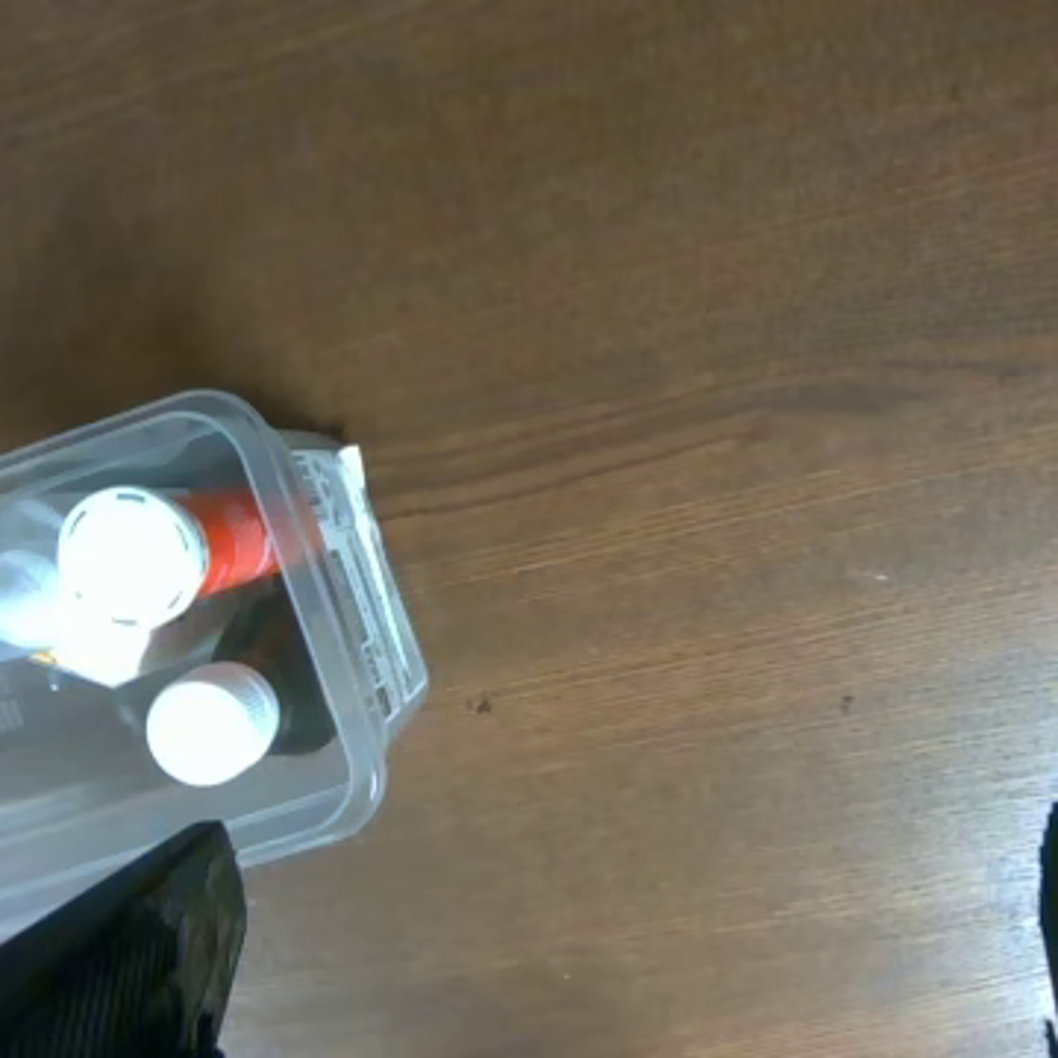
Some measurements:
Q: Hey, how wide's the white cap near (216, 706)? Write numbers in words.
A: four centimetres
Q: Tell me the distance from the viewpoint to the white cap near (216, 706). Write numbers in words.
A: twenty-five centimetres
